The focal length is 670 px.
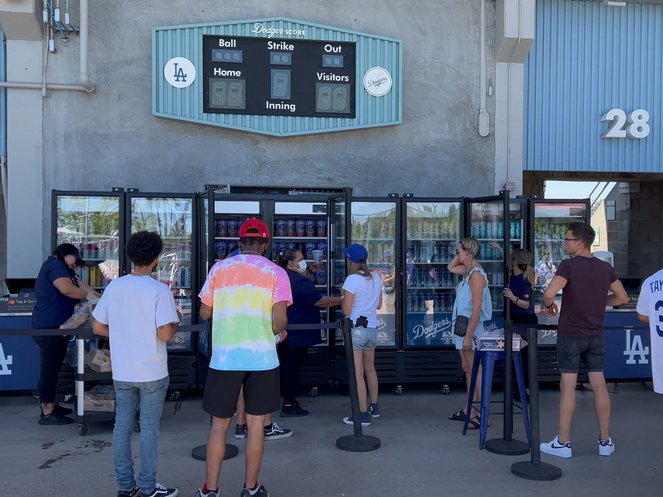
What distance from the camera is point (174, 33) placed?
8154mm

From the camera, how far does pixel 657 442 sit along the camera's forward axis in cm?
570

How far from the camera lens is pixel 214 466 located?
419cm

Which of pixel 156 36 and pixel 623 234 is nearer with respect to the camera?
pixel 156 36

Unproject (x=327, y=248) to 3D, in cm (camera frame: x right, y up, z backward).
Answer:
(-4, -1, -794)

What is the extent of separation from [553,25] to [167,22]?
16.9 feet

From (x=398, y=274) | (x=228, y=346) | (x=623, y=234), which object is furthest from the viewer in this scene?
(x=623, y=234)

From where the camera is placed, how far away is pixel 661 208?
13.4 m

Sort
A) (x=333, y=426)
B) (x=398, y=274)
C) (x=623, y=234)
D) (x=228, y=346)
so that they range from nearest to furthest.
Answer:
1. (x=228, y=346)
2. (x=333, y=426)
3. (x=398, y=274)
4. (x=623, y=234)

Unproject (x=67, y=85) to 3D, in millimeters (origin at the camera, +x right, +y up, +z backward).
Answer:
(-3096, 1915, -8032)

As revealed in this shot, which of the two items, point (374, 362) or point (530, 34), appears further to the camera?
point (530, 34)

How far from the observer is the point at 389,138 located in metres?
8.71

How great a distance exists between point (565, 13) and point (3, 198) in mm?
8462

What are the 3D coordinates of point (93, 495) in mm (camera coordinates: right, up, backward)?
(-1584, -1650, -4561)

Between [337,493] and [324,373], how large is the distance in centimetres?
297

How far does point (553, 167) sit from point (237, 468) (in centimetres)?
634

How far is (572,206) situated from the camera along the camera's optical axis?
7.87 m

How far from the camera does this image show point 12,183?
26.2 feet

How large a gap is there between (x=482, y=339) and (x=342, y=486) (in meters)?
1.66

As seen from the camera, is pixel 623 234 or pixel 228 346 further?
pixel 623 234

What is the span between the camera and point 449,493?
4.55 meters

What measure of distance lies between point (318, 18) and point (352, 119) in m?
1.35

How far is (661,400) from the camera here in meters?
7.23
